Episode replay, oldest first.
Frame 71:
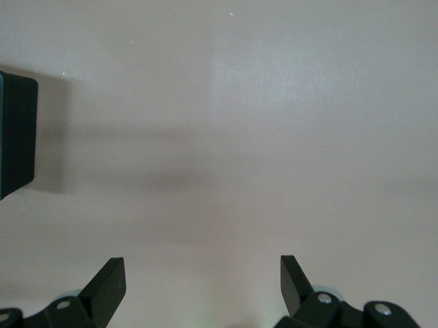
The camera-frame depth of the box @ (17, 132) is 19.4 in.
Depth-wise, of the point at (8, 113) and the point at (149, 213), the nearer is the point at (8, 113).
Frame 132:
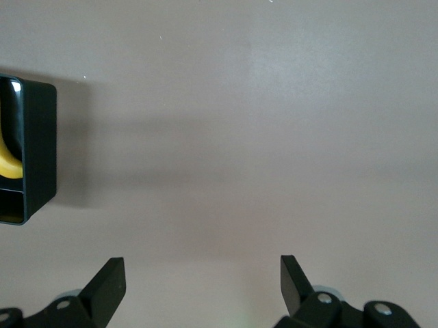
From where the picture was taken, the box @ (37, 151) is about 17.3 in away.
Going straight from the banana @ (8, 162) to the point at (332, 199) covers 24.7 in.
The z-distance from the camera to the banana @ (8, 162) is 18.9 in.
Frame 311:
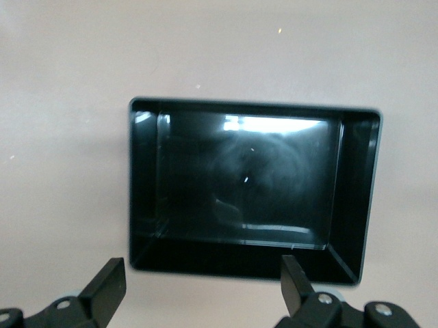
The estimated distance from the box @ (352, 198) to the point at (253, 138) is 7.0 in.
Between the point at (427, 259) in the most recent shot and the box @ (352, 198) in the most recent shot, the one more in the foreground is the box @ (352, 198) in the most recent shot.
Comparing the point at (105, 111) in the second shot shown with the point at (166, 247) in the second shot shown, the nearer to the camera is the point at (105, 111) in the second shot shown.
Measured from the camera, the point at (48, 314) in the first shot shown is 3.9 in away.
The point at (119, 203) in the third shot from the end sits 23.3 in from the camera.
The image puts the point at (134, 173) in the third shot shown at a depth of 14.8 in.
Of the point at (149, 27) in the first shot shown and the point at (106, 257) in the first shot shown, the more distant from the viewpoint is the point at (106, 257) in the first shot shown.
